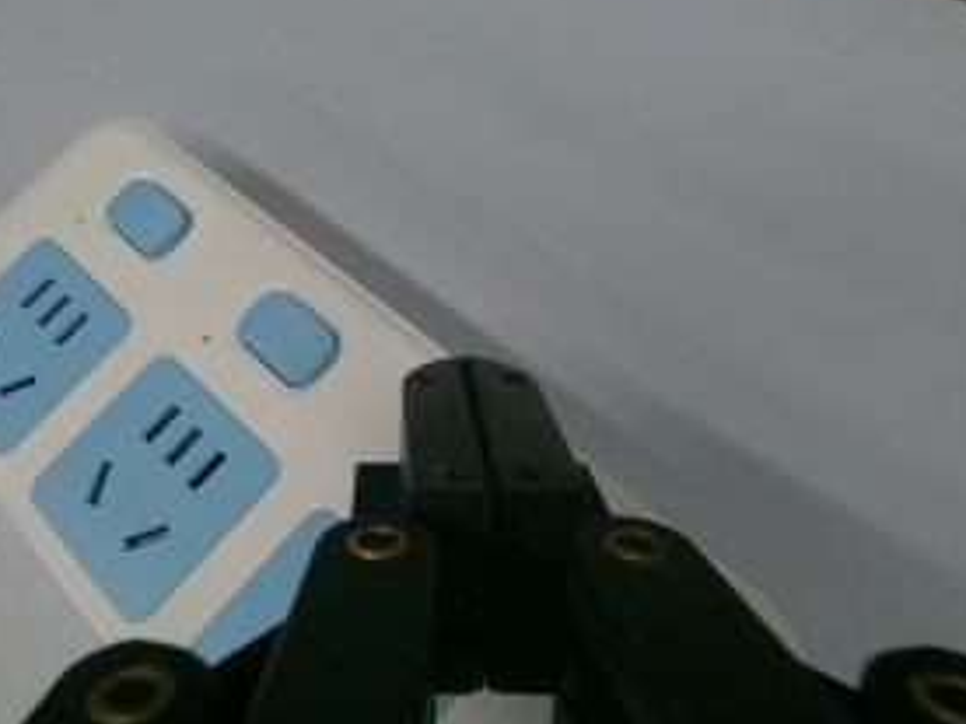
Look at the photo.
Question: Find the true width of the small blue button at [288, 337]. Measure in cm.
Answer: 1.2 centimetres.

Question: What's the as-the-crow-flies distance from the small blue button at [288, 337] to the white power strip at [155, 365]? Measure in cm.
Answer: 2.5 centimetres.

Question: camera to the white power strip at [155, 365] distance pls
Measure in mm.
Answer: 135 millimetres.

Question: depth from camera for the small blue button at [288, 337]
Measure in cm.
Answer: 13.0 centimetres.

